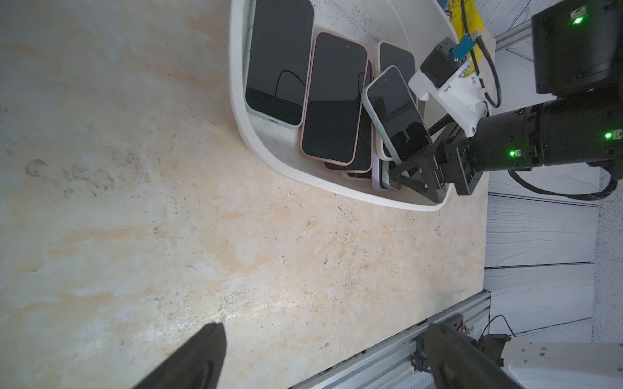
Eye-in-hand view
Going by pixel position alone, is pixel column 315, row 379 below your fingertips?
yes
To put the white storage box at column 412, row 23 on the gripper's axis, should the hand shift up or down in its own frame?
up
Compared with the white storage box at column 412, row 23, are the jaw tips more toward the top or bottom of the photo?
bottom
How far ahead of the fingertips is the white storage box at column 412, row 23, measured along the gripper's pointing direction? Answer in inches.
14.4
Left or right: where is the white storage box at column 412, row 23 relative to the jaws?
right
